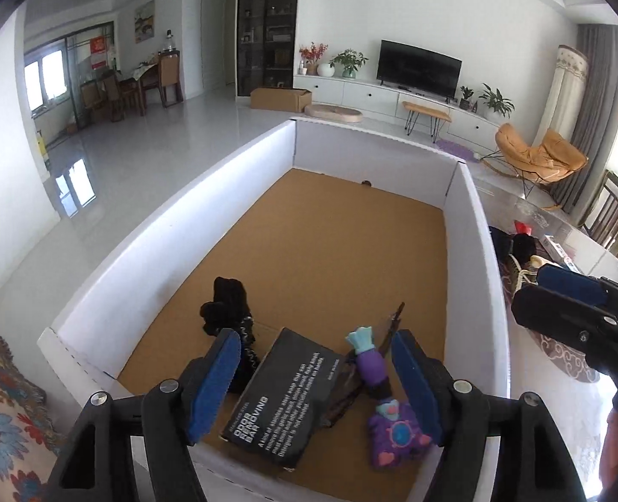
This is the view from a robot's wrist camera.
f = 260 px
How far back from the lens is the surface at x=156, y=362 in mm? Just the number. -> 200
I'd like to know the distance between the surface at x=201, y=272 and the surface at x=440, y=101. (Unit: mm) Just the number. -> 2966
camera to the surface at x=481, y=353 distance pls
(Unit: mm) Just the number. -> 149
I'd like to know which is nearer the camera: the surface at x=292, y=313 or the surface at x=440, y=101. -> surface at x=292, y=313
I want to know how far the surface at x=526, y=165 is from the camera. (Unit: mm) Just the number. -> 1388
